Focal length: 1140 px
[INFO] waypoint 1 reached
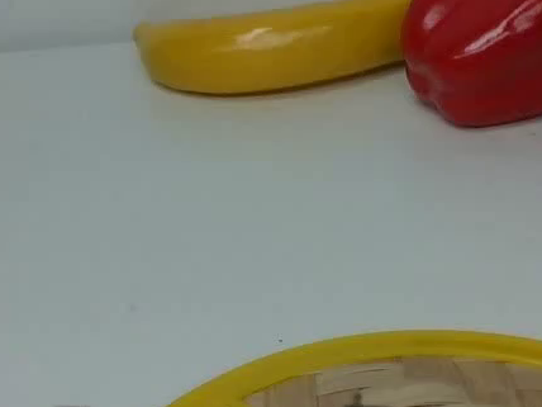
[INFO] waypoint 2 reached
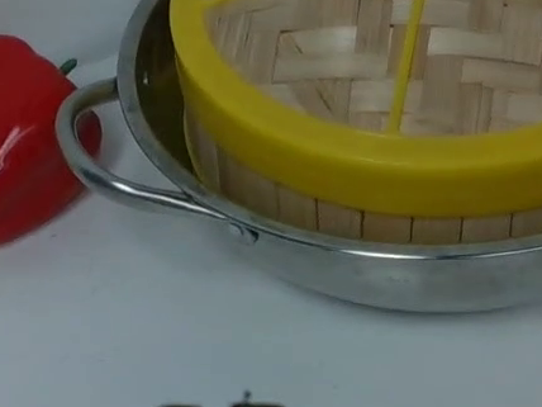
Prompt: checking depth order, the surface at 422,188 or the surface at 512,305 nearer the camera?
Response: The surface at 422,188.

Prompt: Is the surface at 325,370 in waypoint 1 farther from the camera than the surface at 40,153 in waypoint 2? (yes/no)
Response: No.

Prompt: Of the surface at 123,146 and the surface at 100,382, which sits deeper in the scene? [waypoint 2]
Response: The surface at 123,146.

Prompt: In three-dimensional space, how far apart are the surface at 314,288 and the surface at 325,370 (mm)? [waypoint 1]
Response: 58 mm.

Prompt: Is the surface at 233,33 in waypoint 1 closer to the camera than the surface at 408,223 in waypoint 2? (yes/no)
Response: No.

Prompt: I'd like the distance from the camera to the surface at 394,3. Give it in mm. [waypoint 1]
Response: 514 mm.

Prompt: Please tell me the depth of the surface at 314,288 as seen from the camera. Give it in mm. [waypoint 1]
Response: 408 mm.

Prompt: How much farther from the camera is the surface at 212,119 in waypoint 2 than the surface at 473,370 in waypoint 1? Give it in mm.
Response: 104 mm.

